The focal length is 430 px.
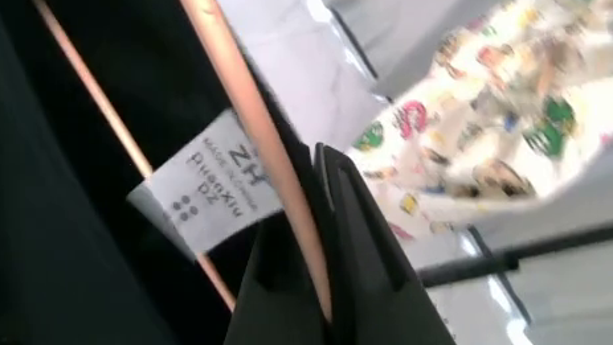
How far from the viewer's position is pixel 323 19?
5.372 ft

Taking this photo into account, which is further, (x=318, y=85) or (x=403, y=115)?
(x=318, y=85)

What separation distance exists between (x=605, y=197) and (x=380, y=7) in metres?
0.92

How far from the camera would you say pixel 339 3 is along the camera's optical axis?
63.62 inches

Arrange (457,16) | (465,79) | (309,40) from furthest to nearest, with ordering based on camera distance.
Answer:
1. (309,40)
2. (457,16)
3. (465,79)

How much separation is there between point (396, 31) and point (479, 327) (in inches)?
41.74

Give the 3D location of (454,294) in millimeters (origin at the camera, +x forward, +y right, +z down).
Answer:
(1469, 495, 408)

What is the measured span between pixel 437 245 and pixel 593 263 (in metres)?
0.45

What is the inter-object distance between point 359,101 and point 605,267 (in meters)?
0.92

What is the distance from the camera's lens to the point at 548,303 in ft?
4.90

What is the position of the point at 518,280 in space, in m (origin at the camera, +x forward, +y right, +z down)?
(1.536, 0.735, 0.378)

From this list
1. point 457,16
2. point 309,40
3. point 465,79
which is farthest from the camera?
point 309,40

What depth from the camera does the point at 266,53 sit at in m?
1.47

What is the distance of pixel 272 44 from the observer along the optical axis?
4.882 ft

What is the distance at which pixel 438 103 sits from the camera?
0.58 m

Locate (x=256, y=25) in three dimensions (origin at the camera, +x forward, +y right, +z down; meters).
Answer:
(1.487, -0.177, -0.515)

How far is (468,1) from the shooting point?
1.29 m

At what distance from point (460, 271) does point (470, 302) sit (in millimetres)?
963

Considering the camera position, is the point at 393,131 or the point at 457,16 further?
the point at 457,16

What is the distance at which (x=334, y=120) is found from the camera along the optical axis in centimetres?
149.6

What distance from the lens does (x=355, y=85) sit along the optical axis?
1597 mm

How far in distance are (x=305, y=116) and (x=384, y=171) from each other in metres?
0.88
